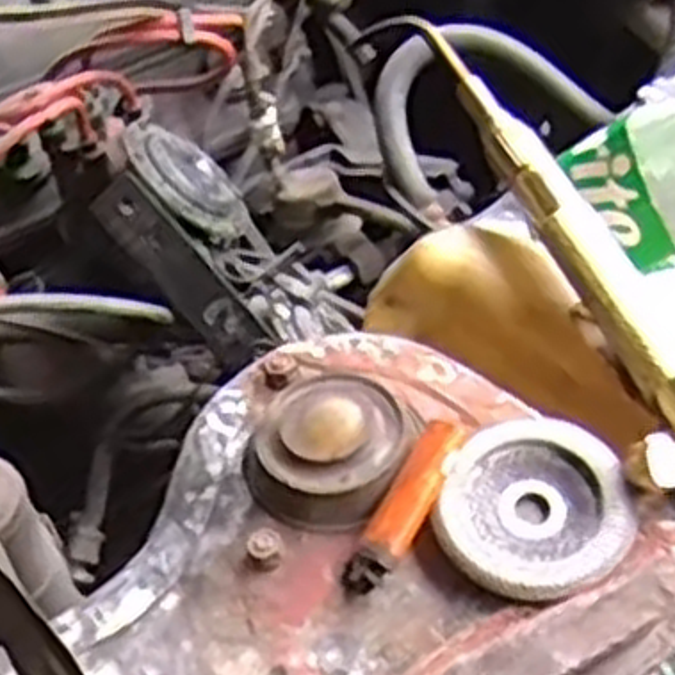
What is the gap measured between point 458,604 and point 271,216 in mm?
522

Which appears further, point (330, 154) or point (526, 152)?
point (330, 154)

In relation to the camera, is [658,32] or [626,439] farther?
[658,32]

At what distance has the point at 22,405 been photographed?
869 millimetres

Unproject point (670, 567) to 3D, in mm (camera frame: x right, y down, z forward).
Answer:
(135, 93, 499)

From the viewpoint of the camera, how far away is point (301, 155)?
1.038 meters

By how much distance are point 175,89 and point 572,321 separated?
19.24 inches

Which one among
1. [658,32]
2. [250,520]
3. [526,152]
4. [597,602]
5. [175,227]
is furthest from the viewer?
[658,32]

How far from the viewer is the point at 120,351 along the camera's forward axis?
34.33 inches

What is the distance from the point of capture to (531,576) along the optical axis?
0.490 metres

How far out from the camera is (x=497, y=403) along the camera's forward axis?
1.867 feet

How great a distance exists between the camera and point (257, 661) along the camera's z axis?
50.3 centimetres

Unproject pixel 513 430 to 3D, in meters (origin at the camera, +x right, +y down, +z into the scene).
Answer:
(0.076, 0.040, 0.540)

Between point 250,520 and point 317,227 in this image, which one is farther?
point 317,227

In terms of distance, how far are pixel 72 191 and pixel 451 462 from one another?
45.7 cm

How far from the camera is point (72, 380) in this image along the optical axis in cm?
87.1

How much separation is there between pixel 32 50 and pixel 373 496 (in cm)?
53.0

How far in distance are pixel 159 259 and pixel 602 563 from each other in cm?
36.5

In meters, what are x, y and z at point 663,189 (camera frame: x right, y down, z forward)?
(0.174, -0.079, 0.662)

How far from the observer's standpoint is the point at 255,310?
78.1cm

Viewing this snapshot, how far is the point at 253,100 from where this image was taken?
90.6 cm

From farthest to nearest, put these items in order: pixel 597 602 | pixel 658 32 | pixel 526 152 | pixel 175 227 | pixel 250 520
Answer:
1. pixel 658 32
2. pixel 175 227
3. pixel 526 152
4. pixel 250 520
5. pixel 597 602

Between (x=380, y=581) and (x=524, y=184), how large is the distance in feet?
0.687
